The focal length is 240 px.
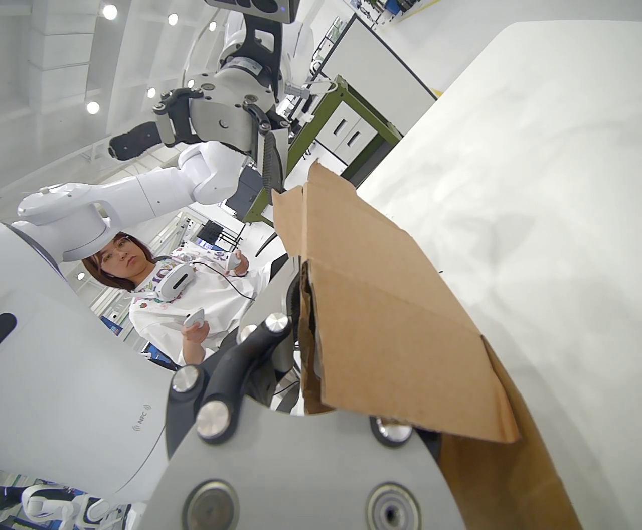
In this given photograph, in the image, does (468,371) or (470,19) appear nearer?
(468,371)

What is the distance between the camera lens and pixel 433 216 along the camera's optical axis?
327 mm

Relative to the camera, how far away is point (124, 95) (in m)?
4.123

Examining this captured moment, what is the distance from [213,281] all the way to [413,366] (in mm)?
939

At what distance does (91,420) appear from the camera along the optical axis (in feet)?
0.974

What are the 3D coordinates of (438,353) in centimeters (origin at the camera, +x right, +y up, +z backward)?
(4.2, -3.5, -8.1)

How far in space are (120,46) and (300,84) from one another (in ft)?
18.016

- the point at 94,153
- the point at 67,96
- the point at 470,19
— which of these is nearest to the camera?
the point at 470,19

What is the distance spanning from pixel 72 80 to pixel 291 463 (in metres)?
5.819

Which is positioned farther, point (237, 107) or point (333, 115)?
point (333, 115)

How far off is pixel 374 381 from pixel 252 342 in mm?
40

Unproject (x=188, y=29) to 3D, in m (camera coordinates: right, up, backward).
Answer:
(-2.569, 4.428, -4.434)

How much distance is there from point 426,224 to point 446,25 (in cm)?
269.4

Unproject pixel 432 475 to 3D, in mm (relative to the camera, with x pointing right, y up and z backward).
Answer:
(23, -45, -44)

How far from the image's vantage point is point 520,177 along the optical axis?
0.782ft

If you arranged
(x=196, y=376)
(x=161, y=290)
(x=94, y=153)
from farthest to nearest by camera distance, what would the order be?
(x=94, y=153), (x=161, y=290), (x=196, y=376)

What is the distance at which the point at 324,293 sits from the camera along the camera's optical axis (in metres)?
0.075

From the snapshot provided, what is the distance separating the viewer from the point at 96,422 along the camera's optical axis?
0.988ft

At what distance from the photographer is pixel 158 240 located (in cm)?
466.3

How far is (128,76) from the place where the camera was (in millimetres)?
3981

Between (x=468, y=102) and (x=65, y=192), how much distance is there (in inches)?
27.66

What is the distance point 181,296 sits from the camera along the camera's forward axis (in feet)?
2.815

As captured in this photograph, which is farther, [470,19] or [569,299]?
[470,19]
